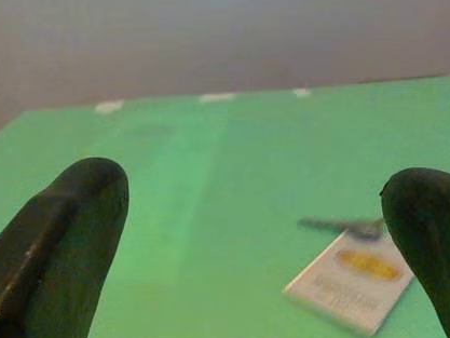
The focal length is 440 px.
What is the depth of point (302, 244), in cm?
27.8
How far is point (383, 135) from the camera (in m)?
0.436
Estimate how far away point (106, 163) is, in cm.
9.7
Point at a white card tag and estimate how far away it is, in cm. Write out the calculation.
Location: (355, 281)
Opposite edges: (322, 253), (394, 303)
Span in the image = √((394 - 322)² + (303 - 253)²) = 88 px
Actual span ≈ 5.0 cm
Distance = focal length · actual span / span in the image = 440 · 5.0 / 88 = 25.0 cm
